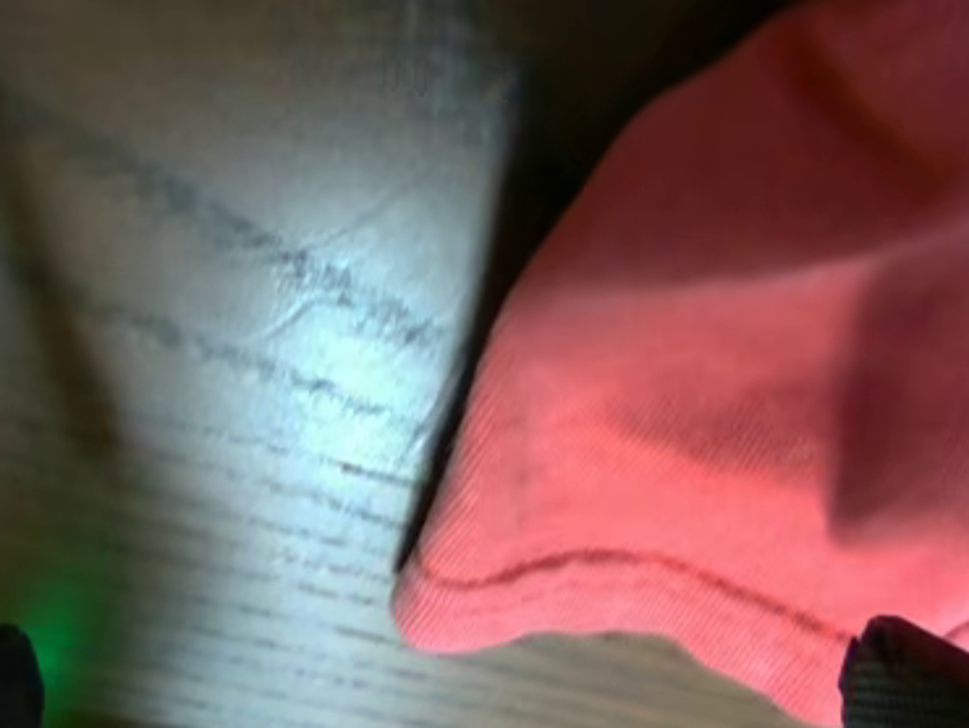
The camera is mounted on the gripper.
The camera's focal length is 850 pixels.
Input: vertical offset, wrist-cam image, gripper line to the red cloth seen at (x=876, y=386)
Use cm. Leave out the unit. Positive means down.
Output: -2.4
Input: Do we move right or left to line up with the red cloth?
Output: right
Input: What distance along the pointing axis separates the jaws from the red cloth, in cm? Leave out the unit.
Output: 2.2
